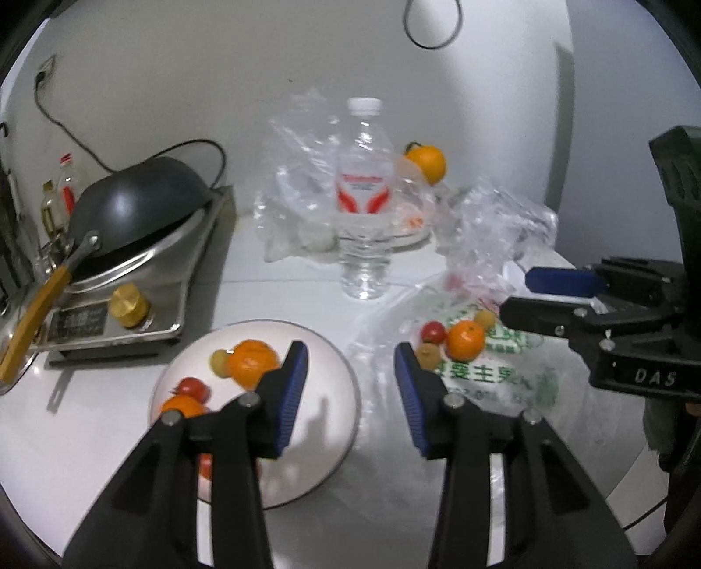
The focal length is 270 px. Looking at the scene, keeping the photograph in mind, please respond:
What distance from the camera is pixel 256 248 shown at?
17.36 inches

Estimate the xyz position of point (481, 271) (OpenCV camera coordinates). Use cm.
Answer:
(15.2, -1.3, 28.1)

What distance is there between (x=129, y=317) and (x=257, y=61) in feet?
1.760

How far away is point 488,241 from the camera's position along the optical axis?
286 mm

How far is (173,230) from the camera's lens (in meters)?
0.307

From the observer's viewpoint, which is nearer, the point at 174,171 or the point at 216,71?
the point at 174,171

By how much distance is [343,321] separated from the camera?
0.976 feet

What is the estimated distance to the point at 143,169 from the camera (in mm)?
296

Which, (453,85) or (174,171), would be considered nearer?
(174,171)

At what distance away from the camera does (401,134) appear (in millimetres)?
552

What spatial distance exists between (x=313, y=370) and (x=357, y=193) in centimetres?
17.1

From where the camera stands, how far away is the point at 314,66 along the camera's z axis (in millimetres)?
426

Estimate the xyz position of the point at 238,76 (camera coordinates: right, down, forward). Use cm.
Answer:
(-23.0, -43.2, 40.2)

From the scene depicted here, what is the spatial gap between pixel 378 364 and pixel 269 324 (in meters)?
0.109

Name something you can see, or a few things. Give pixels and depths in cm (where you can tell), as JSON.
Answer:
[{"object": "upturned dark wok", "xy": [140, 197], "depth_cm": 28.1}, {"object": "small yellowish fruit", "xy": [218, 361], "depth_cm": 21.4}, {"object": "clear water bottle", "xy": [364, 197]}, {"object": "white plate", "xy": [316, 438], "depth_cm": 17.9}, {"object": "red tomato", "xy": [193, 388], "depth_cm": 18.6}]

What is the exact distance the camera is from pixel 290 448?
6.74 inches

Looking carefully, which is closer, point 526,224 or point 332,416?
point 332,416

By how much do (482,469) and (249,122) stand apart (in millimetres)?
623
